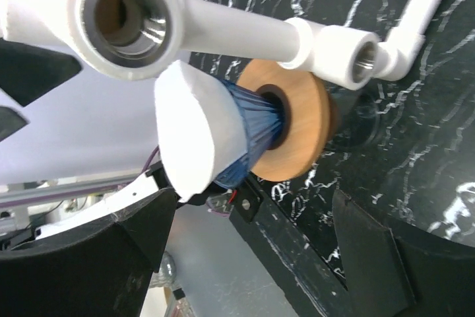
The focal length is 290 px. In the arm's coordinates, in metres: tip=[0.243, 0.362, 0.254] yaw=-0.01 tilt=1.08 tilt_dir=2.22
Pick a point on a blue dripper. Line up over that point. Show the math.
Blue dripper: pixel (250, 142)
Spot straight below the gripper: (423, 162)
Error right in the image ≈ -0.048 m
Error up in the image ≈ 0.026 m
Image right, in the arm's axes = (cos(yaw), sin(yaw)) = (cos(-0.01), sin(-0.01)) = (1.000, -0.010)
Image up, in the arm's axes = (-sin(yaw), cos(yaw)) = (0.010, 1.000)
Move = error right * image right + error up * image up = -0.048 * (1.000, -0.010) + 0.026 * (0.010, 1.000) = (-0.048, 0.026) m
Target = tip + move = (0.243, 0.362) + (-0.048, 0.026) = (0.195, 0.388) m
Distance to move = sqrt((-0.048)^2 + 0.026^2) = 0.055 m
Lined up before the move (within 0.02 m)? 0.055 >= 0.02, so no
